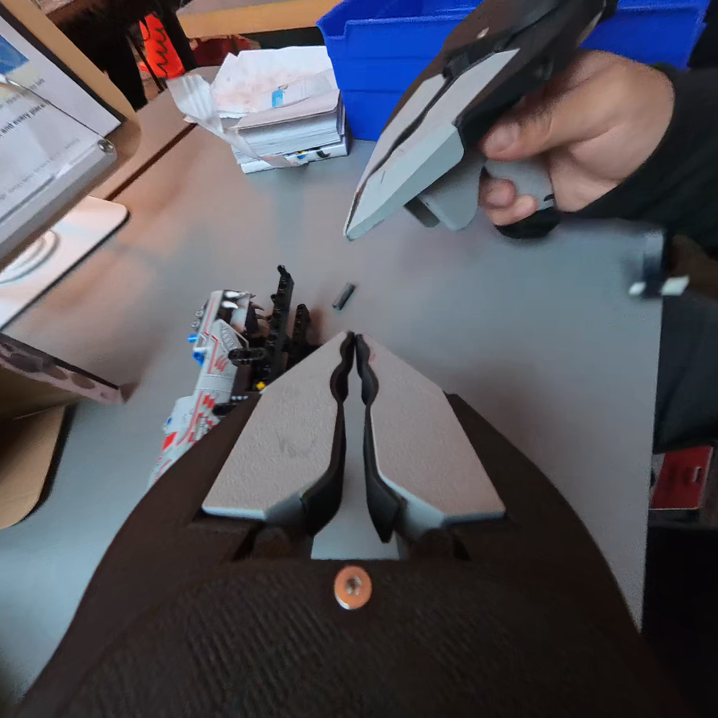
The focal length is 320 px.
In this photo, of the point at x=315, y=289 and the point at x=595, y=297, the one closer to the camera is the point at x=595, y=297.
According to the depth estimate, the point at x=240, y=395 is 0.164 metres from the camera.
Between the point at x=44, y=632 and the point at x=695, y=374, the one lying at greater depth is the point at x=695, y=374.
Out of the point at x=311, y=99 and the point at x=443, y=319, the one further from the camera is the point at x=311, y=99.
